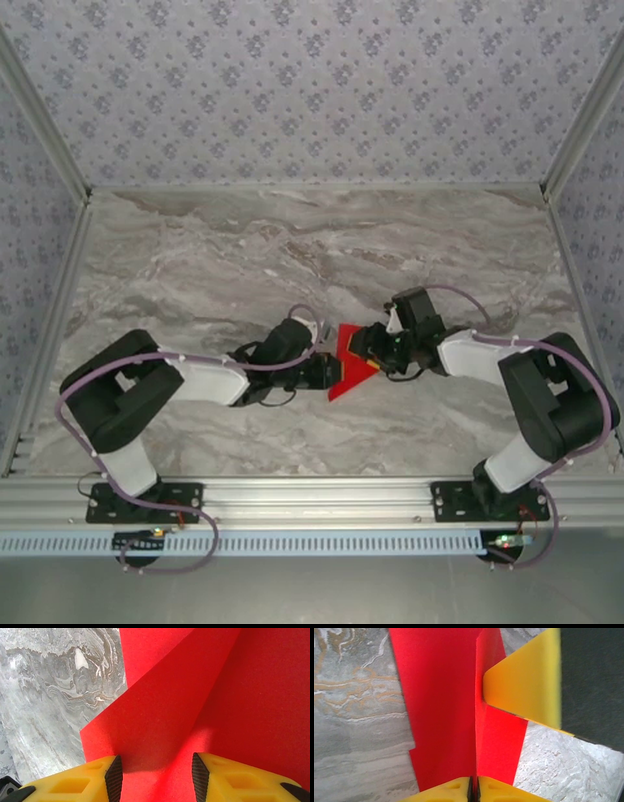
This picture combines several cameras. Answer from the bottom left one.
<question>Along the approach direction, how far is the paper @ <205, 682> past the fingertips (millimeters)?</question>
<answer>About 7 mm</answer>
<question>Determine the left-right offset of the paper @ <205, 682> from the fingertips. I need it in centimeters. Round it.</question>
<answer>Right by 2 cm</answer>
